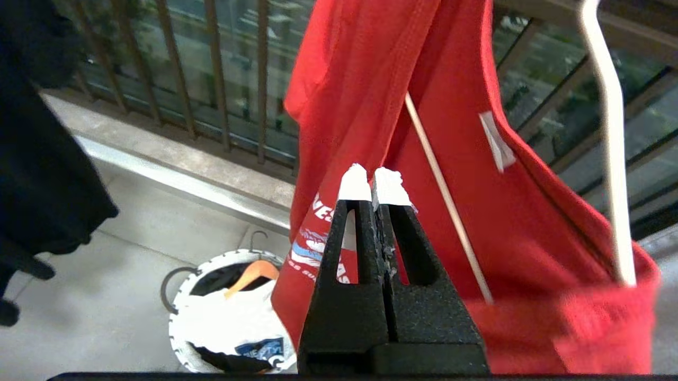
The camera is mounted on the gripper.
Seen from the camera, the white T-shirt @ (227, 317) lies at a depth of 951 millimeters.
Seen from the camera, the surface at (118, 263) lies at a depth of 1303 millimeters.
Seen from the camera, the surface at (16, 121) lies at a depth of 518 millimeters.
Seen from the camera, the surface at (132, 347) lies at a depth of 1128 millimeters.
